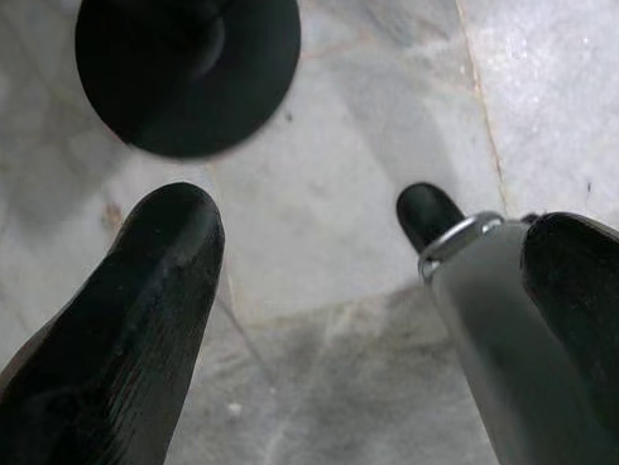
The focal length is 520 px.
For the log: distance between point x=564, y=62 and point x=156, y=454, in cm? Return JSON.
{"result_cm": 61}
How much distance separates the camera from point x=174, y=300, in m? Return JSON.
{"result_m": 0.08}
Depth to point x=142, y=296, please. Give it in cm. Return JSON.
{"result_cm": 7}
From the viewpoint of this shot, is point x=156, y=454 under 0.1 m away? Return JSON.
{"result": true}
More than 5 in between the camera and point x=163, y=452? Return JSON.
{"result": false}
